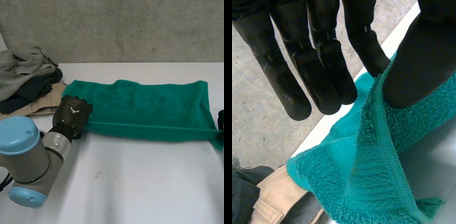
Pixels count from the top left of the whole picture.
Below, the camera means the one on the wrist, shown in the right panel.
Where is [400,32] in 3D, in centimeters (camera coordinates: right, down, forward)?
(19.3, -27.1, 66.4)

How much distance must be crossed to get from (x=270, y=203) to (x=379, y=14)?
2.470ft

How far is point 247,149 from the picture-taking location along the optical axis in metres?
0.59

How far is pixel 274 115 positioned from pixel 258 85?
0.330ft

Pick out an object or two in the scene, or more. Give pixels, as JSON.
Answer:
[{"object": "towel", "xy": [376, 185]}]

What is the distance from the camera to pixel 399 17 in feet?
2.61

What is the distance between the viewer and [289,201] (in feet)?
0.73

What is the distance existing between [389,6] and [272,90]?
56.0 centimetres

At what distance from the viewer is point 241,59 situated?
0.59 m

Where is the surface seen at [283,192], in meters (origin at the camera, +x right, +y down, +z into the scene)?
(-0.073, 0.098, 0.237)

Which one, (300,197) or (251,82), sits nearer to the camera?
(300,197)

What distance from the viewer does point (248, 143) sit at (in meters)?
0.59

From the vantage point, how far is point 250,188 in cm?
24.6

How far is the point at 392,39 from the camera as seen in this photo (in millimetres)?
679

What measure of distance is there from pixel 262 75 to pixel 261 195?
1.449ft

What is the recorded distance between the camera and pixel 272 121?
61.7cm

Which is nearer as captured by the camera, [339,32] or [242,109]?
[242,109]

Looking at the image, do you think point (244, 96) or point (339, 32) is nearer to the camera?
point (244, 96)
